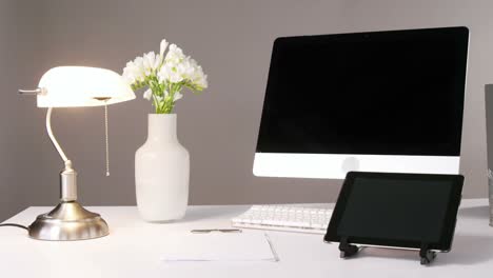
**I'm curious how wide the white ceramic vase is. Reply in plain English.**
I'd estimate 0.12 metres.

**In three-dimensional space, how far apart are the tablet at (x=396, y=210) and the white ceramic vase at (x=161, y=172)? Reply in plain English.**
I'd say 0.57 metres.

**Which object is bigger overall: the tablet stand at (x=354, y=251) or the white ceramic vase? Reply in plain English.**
The white ceramic vase, by longest dimension.

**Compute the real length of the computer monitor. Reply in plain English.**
close to 0.48 metres

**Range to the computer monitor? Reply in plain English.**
It's about 2.29 metres away.

